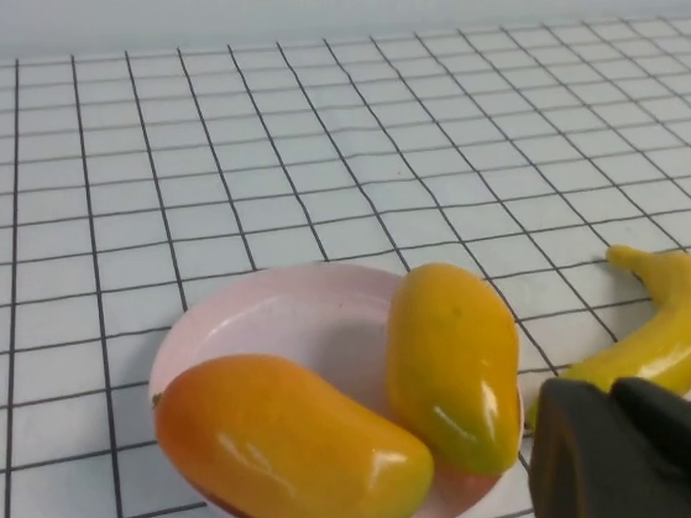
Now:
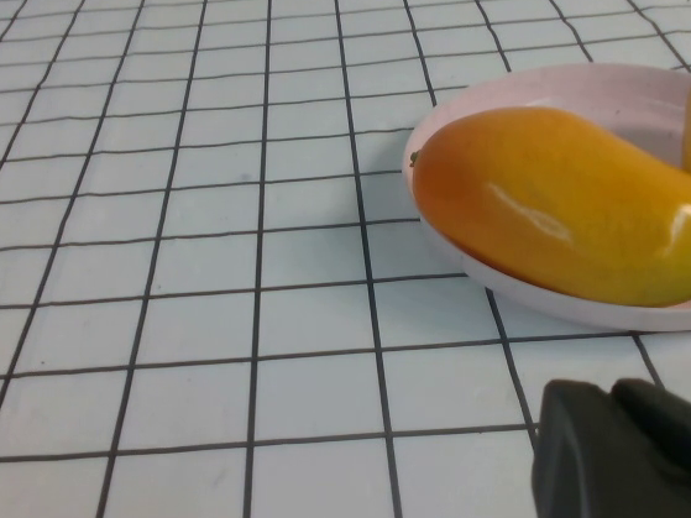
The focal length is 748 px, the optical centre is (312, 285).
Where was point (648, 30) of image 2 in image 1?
[366, 209]
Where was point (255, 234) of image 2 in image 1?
[3, 473]
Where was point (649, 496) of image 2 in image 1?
on the gripper
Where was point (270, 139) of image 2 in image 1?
[18, 348]
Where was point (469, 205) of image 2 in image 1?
[205, 455]
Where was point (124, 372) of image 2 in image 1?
out of view
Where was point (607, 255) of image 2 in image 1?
[321, 503]
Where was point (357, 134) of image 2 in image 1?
[109, 338]
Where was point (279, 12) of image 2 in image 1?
[27, 184]
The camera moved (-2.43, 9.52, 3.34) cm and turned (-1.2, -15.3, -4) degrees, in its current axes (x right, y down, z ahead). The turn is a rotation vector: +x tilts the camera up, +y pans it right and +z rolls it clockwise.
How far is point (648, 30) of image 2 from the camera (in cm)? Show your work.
In image 1: (366, 209)
Lens distortion: small
With the camera's turn undone = (366, 209) rotated by (1.2, 15.3, 4) degrees = (582, 200)
Shift in y = 200 - 30 = 170 px
Pixels from centre = 200 - 285 = -85 px
Depth = (focal length · move down - pixels from centre · move ahead) / shift = (748 · 9.52 - (-85) · 3.34) / 170 = (7120.96 - (-283.9)) / 170 = 7404.86 / 170 = 43.6 cm
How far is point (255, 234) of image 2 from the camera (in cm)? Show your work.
In image 1: (3, 473)
Lens distortion: small
With the camera's turn undone = (3, 473) rotated by (1.2, 15.3, 4) degrees = (208, 430)
Shift in y = 430 - 234 = 196 px
Pixels from centre = 430 - 285 = 145 px
Depth = (focal length · move down - pixels from centre · move ahead) / shift = (748 · 9.52 - 145 · 3.34) / 196 = (7120.96 - 484.3) / 196 = 6636.66 / 196 = 33.9 cm
